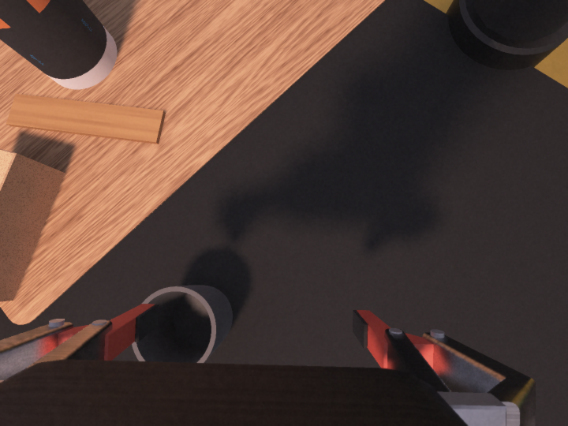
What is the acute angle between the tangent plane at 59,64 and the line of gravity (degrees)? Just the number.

0

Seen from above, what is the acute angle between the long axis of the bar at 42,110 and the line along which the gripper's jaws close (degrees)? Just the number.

7

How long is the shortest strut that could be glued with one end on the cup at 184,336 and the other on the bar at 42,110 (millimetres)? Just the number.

118

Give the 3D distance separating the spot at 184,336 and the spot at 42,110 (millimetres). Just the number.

222

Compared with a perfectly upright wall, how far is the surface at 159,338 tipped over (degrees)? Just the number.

2

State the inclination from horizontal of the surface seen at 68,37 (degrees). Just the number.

90

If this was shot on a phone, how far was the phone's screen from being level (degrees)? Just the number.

11

